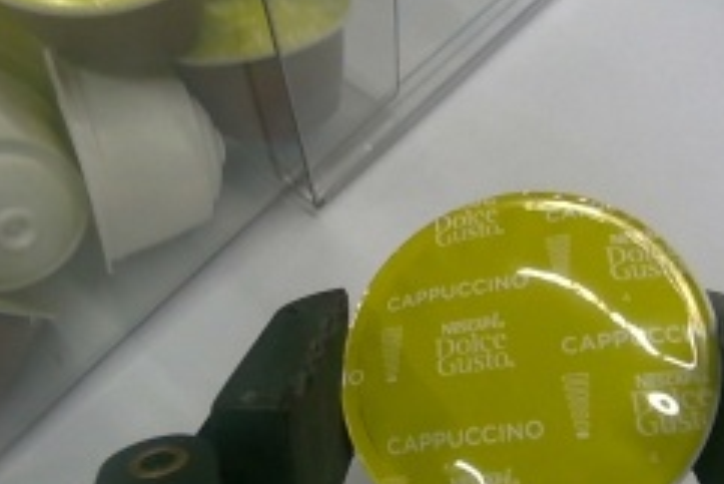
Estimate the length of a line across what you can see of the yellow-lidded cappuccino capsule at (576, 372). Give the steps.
Physical size ~ 4.4 cm
Endpoints: (346, 372), (719, 372)
Size in pixels = 719 - 346 = 373 px
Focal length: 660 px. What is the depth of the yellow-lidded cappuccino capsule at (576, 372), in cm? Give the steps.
Distance = focal length * physical size / size in pixels = 660 * 4.4 / 373 = 7.8 cm
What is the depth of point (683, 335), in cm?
7.5
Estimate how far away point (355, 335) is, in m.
0.082
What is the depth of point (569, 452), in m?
0.071
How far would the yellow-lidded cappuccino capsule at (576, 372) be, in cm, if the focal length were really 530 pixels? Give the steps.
Distance = focal length * physical size / size in pixels = 530 * 4.4 / 373 = 6.3 cm
